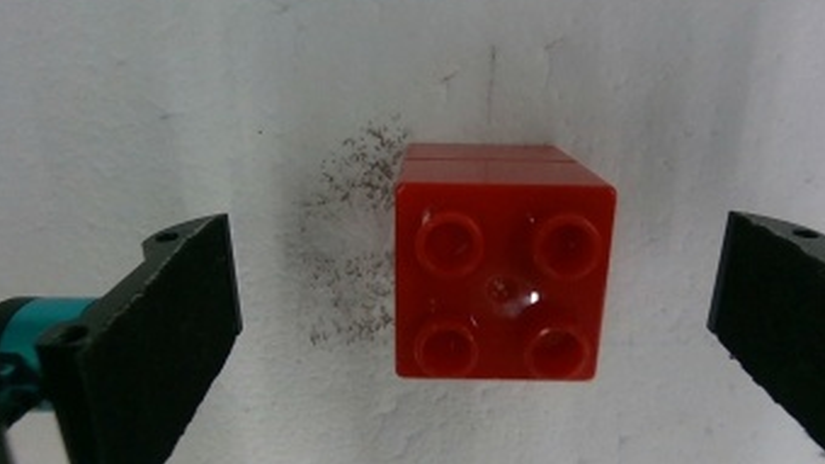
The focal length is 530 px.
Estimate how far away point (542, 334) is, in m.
0.076
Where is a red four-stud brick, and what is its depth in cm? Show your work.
Pixel: (503, 278)
Endpoints: (396, 280), (605, 280)
Span in the image = 605 - 396 = 209 px
Physical span: about 3.0 cm
Distance = focal length * physical span / span in the image = 530 * 3.0 / 209 = 7.6 cm
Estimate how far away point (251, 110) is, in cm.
11.2
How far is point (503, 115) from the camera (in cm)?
11.1
